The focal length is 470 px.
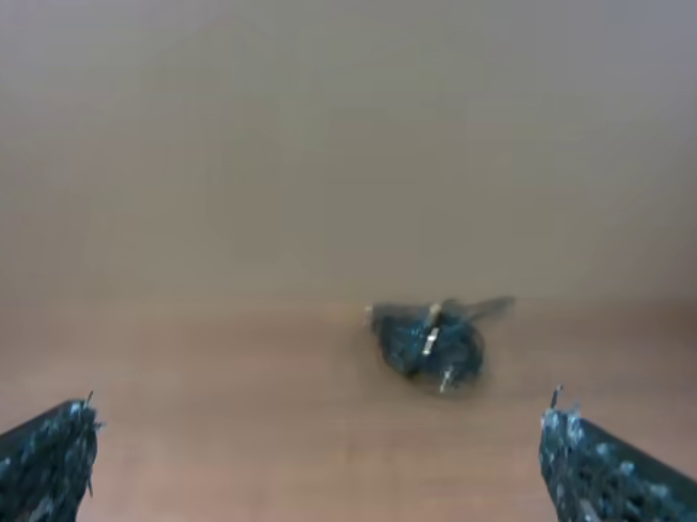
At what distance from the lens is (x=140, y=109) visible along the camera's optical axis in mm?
531

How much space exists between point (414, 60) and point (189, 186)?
1.026ft

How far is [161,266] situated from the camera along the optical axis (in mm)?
600

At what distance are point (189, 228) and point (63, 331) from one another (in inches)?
7.37

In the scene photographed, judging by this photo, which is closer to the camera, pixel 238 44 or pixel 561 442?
pixel 561 442

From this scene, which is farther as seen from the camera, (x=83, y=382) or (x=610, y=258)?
(x=610, y=258)

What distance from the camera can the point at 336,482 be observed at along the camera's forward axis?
1.153 feet

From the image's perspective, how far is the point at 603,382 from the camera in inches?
20.08

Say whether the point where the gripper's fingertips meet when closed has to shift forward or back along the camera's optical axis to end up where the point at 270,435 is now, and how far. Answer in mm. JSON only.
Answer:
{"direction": "forward", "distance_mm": 297}

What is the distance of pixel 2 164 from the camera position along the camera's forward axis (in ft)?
1.721

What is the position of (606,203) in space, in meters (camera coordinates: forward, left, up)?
(0.678, -0.362, 0.081)

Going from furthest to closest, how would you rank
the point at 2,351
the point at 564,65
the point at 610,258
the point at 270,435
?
the point at 610,258 → the point at 564,65 → the point at 2,351 → the point at 270,435

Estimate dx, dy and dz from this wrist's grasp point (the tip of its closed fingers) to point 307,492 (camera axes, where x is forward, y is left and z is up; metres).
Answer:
(0.245, 0.025, -0.135)

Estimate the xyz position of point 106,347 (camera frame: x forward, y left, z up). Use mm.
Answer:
(498, 263, -94)

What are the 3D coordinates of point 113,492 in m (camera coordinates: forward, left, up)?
(0.324, 0.167, -0.164)

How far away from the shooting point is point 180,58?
521 millimetres

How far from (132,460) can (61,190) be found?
1.164 feet

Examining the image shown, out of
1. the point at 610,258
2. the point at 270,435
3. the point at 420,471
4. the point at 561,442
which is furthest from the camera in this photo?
the point at 610,258

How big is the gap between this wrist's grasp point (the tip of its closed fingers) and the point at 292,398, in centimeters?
36.4

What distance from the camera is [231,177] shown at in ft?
1.894

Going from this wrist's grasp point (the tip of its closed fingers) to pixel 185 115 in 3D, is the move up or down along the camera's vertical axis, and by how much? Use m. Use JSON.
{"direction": "up", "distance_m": 0.205}

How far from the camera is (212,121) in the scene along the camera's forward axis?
21.68 inches

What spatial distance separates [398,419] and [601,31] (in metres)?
0.533

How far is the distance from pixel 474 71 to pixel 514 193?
17.1 centimetres

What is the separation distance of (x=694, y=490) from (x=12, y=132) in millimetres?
647

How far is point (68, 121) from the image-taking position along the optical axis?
522 mm

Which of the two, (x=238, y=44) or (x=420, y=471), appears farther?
(x=238, y=44)
